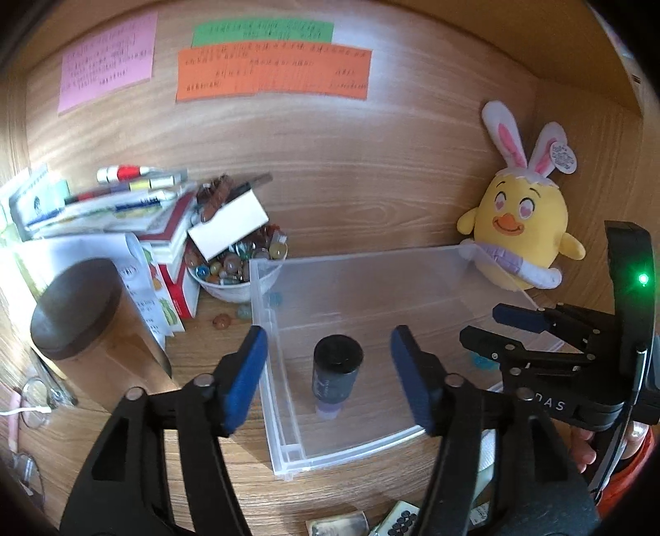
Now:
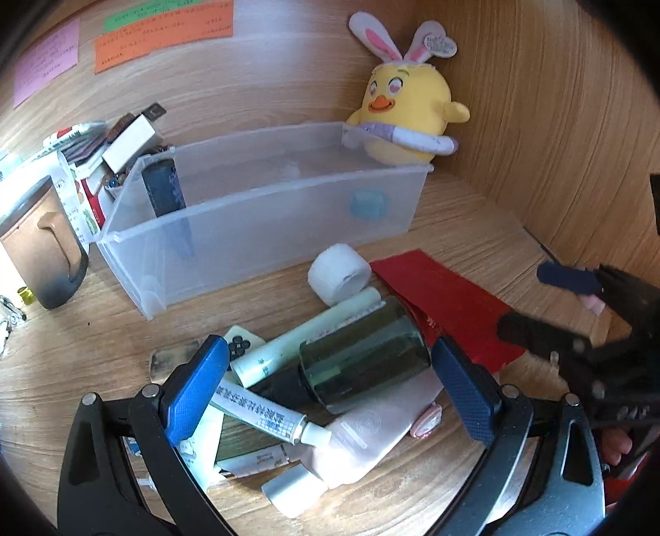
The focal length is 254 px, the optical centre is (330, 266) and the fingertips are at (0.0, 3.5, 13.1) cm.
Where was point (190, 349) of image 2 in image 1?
[356, 522]
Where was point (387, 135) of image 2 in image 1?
[513, 270]
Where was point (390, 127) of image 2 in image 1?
[518, 260]
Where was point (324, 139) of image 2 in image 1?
[457, 263]
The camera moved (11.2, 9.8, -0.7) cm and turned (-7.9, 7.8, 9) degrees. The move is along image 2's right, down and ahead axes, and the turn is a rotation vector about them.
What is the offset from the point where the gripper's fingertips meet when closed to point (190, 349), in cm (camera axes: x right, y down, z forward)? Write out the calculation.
Same point in image 1: (356, 522)
Lens distortion: too large to triangulate
Estimated depth: about 13.3 cm
Right of the camera: about -8.6 cm
Down from the camera: about 5.1 cm
Offset = (right, down, depth) - fingertips = (-8.6, 5.1, 13.3) - (0.0, 3.5, 13.1) = (-8.6, 1.6, 0.2) cm
Between the fingers? no
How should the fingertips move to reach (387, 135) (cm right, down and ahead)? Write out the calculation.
Same point in image 1: (513, 270)
Lens distortion: too large to triangulate
Estimated depth: about 28.3 cm
Right of the camera: about 7.1 cm
Down from the camera: about -16.4 cm
Offset = (right, down, depth) - fingertips = (7.1, -16.4, 28.3) - (0.0, 3.5, 13.1) = (7.1, -19.9, 15.2) cm
Between the fingers? no
